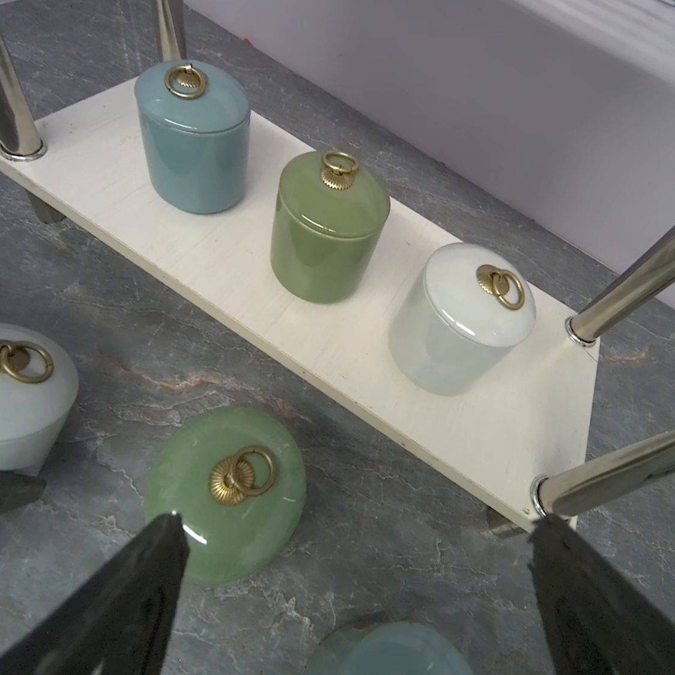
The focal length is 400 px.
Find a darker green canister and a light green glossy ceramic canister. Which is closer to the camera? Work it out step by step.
Darker green canister: at (329, 236), depth ≈ 25.0 cm
Light green glossy ceramic canister: at (226, 490), depth ≈ 19.9 cm
Depths: 19.9 < 25.0
Answer: light green glossy ceramic canister
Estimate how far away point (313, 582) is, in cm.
27.1
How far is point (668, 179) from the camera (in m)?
0.466
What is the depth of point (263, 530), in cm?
20.0
